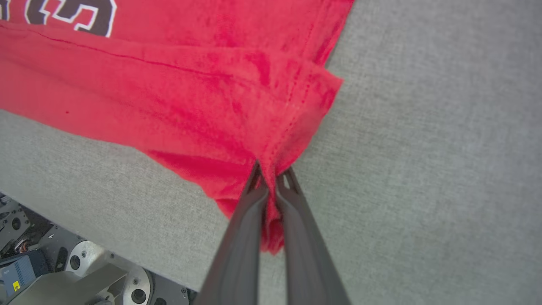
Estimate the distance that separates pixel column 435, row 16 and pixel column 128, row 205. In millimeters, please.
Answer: About 229 mm apart.
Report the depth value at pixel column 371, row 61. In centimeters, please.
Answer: Around 11.9 cm.
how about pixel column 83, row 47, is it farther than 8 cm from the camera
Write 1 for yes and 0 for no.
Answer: 1
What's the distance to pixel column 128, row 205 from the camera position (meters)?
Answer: Its depth is about 0.144 m.
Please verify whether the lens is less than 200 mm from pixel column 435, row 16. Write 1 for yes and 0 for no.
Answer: 1
